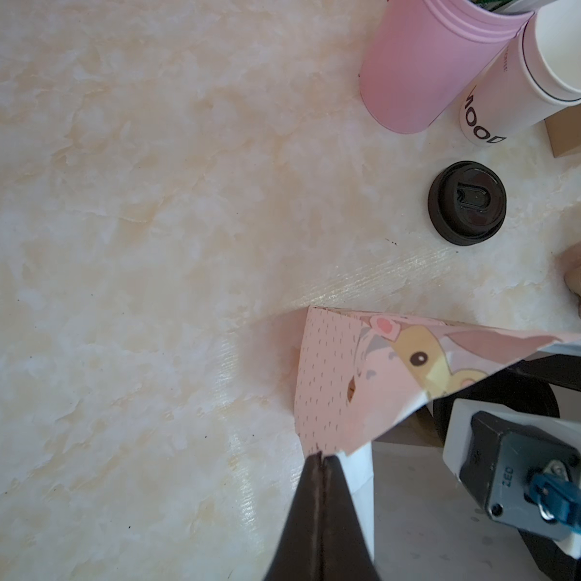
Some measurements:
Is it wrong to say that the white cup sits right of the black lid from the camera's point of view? no
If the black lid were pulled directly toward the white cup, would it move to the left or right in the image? right
